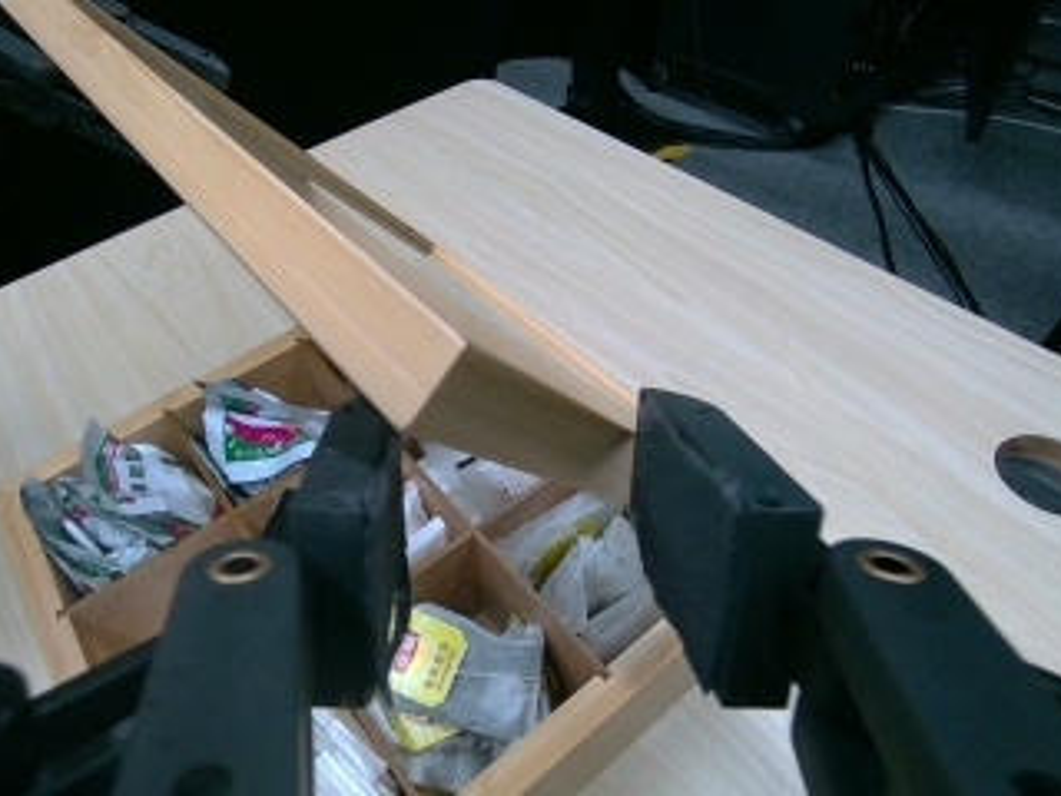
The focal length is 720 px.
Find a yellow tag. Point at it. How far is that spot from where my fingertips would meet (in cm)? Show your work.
Where the fingertips would meet: at (513, 439), depth ≈ 11.2 cm
Yellow tag: at (436, 641), depth ≈ 25.6 cm
Ahead = object depth − fingertip depth = 25.6 − 11.2 = 14.4 cm
Right of the fingertips ≈ -1.6 cm
Down from the fingertips ≈ 8.1 cm
Total distance = √(ahead² + right² + down²) = √(14.4² + (-1.6)² + 8.1²) = 16.6 cm
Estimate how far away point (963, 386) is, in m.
0.394
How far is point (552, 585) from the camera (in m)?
0.261
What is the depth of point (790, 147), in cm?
167.6
